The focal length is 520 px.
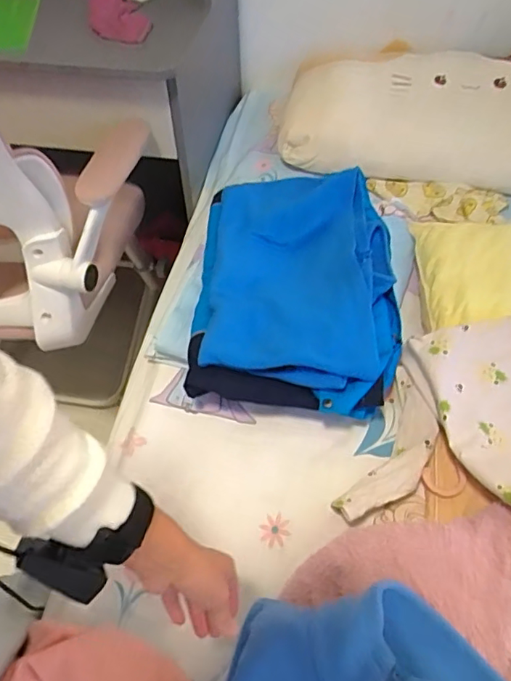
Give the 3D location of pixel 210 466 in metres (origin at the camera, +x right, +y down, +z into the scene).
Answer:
(-0.064, 0.177, 0.730)

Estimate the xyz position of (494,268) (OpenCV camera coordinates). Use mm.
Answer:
(401, -121, 870)

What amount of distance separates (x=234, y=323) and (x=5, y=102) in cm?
62.7

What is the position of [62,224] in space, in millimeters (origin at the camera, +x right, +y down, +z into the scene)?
(-308, -185, 829)

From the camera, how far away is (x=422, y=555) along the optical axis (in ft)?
1.817

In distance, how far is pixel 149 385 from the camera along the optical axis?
0.805 meters

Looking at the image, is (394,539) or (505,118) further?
(505,118)

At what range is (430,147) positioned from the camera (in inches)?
41.01

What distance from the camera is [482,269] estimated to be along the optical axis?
34.12 inches

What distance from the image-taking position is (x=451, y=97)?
1.081 m

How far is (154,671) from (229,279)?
532 millimetres

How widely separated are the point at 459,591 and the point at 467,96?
97.8 centimetres

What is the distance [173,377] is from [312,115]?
24.33 inches

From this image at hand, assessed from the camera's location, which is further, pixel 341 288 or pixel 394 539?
pixel 341 288

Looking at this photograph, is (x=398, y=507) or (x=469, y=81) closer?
(x=398, y=507)

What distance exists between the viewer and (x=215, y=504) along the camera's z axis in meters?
0.690

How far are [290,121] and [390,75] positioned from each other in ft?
0.825

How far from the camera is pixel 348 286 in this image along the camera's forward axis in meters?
0.783

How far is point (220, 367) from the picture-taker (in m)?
0.713

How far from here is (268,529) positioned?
666 millimetres

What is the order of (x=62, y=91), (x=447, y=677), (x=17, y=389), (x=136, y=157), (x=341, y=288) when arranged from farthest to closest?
(x=136, y=157), (x=62, y=91), (x=341, y=288), (x=447, y=677), (x=17, y=389)

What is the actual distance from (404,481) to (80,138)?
0.847 meters

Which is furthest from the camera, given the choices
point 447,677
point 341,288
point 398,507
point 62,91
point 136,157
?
point 136,157
